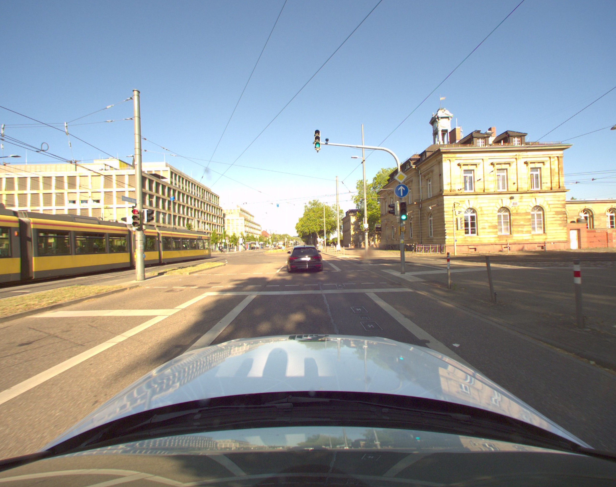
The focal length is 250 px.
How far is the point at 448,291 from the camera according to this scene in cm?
727

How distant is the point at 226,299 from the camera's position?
6850 millimetres

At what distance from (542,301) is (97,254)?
19904 millimetres

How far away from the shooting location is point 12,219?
10.3 metres

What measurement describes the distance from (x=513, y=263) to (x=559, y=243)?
18373 mm

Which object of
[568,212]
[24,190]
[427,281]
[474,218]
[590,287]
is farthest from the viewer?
[24,190]

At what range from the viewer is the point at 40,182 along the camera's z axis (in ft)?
182

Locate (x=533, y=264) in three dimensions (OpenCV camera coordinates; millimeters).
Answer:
(11479, 1052, 12776)

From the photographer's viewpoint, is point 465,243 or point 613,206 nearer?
point 465,243

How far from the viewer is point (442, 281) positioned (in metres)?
8.81

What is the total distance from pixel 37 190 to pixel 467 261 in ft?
271

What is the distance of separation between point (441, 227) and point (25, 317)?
2863 cm

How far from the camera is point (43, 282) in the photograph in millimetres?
11676

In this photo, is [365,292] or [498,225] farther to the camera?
[498,225]

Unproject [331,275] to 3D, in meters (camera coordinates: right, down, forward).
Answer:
(1.06, 1.46, 11.57)

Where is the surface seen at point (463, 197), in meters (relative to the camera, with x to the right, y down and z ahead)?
(15.52, -4.47, 24.82)

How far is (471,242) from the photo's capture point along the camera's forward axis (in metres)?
24.8

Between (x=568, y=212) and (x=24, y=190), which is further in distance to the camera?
(x=24, y=190)

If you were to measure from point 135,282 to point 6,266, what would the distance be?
5098 mm

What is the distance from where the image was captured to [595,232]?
2543 centimetres

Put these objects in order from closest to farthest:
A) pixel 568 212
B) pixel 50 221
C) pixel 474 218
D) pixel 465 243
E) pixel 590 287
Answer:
pixel 590 287 → pixel 50 221 → pixel 465 243 → pixel 474 218 → pixel 568 212

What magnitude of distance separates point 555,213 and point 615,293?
26170 millimetres

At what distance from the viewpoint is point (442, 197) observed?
82.1ft
